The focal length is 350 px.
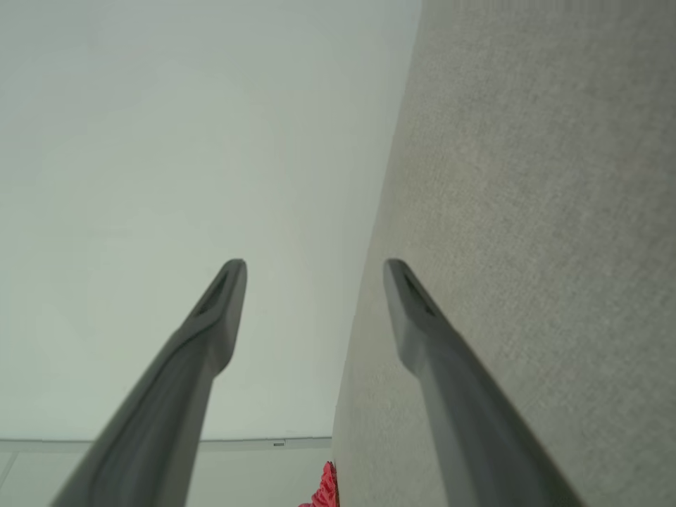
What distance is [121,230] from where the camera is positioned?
2.179ft

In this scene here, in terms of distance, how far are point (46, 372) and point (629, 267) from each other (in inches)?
47.59

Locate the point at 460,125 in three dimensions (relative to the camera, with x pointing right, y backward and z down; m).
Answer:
(0.085, -0.247, -0.090)

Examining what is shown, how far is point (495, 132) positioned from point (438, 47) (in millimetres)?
128

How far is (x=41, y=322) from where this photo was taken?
768 mm

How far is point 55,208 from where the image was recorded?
0.62 m

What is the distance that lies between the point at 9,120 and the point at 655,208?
824mm

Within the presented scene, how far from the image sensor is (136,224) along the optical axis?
66.1 centimetres

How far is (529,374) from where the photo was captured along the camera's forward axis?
0.18 m

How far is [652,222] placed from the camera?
0.13m

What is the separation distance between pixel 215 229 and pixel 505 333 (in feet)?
1.99

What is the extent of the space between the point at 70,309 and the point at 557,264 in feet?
3.13

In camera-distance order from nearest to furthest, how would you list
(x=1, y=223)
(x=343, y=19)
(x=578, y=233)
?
(x=578, y=233), (x=343, y=19), (x=1, y=223)

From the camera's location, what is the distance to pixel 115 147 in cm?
57.8

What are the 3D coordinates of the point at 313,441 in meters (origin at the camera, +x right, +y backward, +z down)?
(-0.084, -1.151, 0.635)

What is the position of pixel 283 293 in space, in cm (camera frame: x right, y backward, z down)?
(-12.9, -79.4, 9.2)

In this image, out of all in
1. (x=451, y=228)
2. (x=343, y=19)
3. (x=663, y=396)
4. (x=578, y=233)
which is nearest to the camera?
(x=663, y=396)

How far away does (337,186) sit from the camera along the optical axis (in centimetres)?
66.2

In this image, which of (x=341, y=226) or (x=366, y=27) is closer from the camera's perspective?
(x=366, y=27)

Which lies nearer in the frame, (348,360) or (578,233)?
(578,233)

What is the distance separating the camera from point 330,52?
1.756 feet

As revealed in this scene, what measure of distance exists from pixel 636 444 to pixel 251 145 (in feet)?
1.98

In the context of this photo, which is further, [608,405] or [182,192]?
[182,192]
